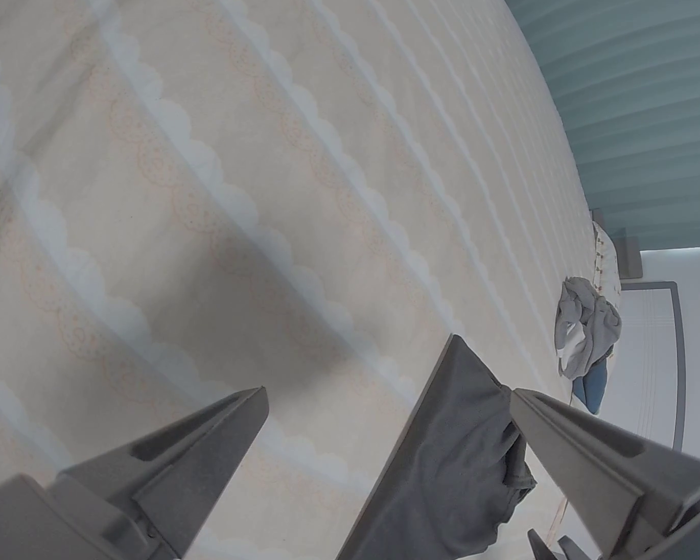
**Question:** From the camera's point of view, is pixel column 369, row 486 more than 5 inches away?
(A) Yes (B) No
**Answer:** A

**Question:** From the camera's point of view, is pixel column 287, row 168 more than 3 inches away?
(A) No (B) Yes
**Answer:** B

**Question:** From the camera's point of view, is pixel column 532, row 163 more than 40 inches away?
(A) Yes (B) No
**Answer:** B

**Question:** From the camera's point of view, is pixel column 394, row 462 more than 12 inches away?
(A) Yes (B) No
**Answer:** B

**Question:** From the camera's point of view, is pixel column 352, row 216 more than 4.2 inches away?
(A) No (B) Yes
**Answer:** B

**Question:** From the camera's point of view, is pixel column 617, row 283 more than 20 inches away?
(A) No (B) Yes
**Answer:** B

